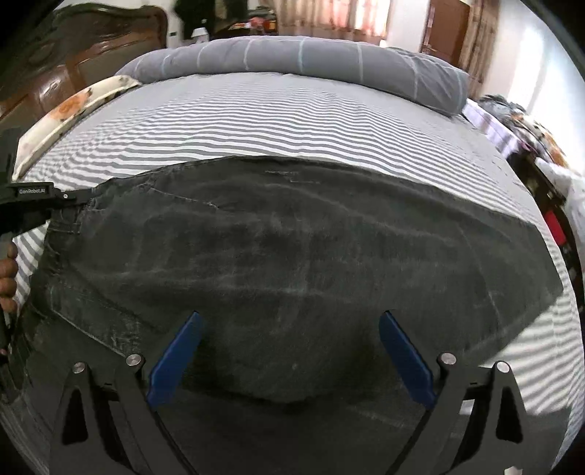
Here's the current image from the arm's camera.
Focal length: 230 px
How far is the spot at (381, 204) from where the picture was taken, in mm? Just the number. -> 210
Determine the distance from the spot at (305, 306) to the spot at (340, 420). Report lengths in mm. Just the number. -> 77
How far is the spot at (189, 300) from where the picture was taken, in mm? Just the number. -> 138
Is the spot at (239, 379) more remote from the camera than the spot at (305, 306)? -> Nope
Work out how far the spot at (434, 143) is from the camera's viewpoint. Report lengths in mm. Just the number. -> 348
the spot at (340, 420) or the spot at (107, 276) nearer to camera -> spot at (340, 420)
